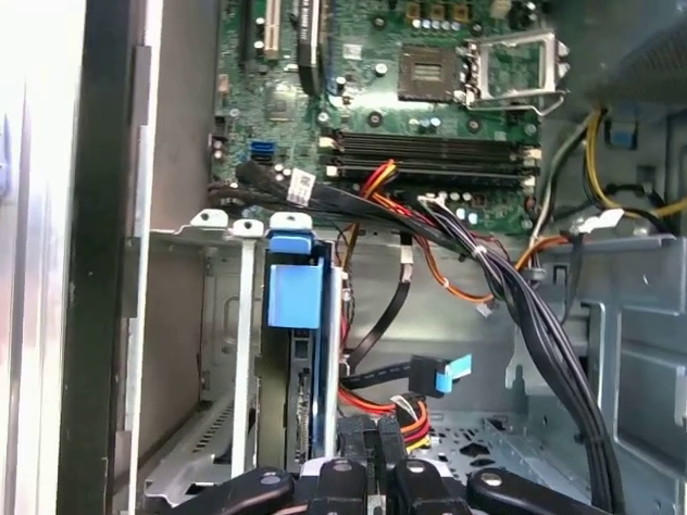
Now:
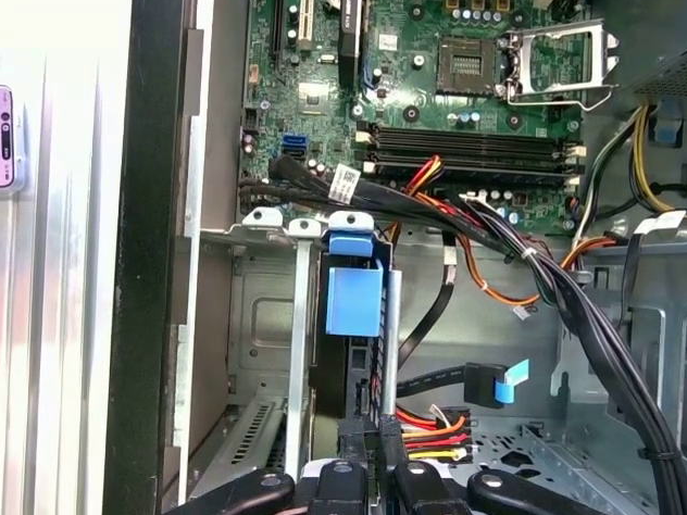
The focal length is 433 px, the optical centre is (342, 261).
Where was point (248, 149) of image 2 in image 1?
[217, 155]
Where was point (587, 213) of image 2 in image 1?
[544, 213]
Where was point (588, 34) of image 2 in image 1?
[542, 42]
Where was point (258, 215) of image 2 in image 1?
[205, 216]
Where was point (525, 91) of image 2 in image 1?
[483, 97]
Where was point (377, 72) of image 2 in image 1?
[341, 80]
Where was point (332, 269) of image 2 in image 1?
[273, 266]
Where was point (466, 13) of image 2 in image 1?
[426, 23]
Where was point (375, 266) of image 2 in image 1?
[316, 263]
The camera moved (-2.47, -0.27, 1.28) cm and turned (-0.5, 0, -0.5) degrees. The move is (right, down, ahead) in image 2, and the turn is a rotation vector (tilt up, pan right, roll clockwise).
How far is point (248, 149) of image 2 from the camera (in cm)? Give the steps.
Same point in image 1: (217, 155)
Lens distortion: small
With the camera's turn undone = (217, 155) rotated by (0.5, 0, 0.5) degrees = (218, 150)
Shift in x = 218 - 248 = -30 px
Pixels from centre = 218 - 342 = -124 px
Depth = (focal length * move right - pixels from centre * move ahead) / shift = (433 * (-2.47) - (-124) * 1.28) / (-30) = (-1069.51 - (-158.72)) / (-30) = -910.79 / (-30) = 30.4 cm
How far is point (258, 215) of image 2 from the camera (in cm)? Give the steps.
Same point in image 1: (205, 216)
Lens distortion: small
With the camera's turn undone = (205, 216) rotated by (0.5, 0, 0.5) degrees = (205, 211)
Shift in x = 205 - 258 = -53 px
Pixels from centre = 205 - 342 = -137 px
Depth = (focal length * move right - pixels from centre * move ahead) / shift = (433 * (-2.47) - (-137) * 1.28) / (-53) = (-1069.51 - (-175.36)) / (-53) = -894.15 / (-53) = 16.9 cm
